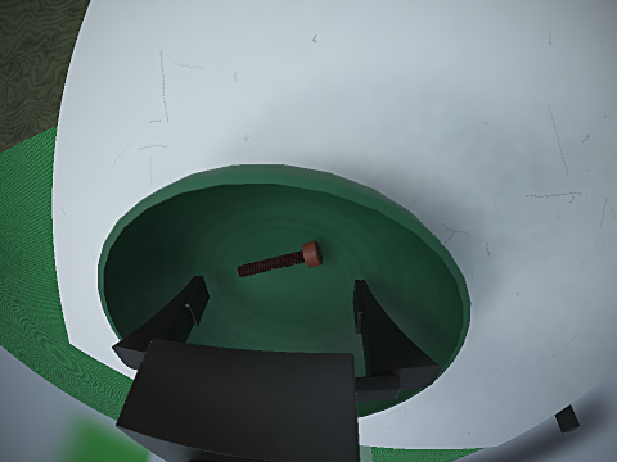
> At what distance from the camera does the bowl at (292, 293) appear (millimetres)? A rough figure will do. Format: JSON
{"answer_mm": 152}
> How far does the bolt at (284, 261) lie from the point of view of this shot (millimetres)? A rough figure will do. Format: JSON
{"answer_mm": 131}
> Is the camera more than 40 mm away from the spot at (84, 90)? Format: JSON
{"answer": true}
> Which one is closer up, the spot at (93, 302) or the spot at (549, 155)? Format: JSON
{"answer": "spot at (549, 155)"}
> What is the direct line distance between the bolt at (284, 261) and the spot at (544, 152) (millimetres)? A rough figure will do. Format: JSON
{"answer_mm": 136}
> how about the spot at (544, 152), is it farther than 47 mm from the camera
Format: JSON
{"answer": true}
> What is the depth value of the spot at (393, 186) (millimetres)? A rough figure will do. Format: JSON
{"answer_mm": 122}
> Taking depth into account, what's the distance between the spot at (84, 90) and the bowl at (292, 293) (millimetres)? A rough figure will do. Format: JSON
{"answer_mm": 149}
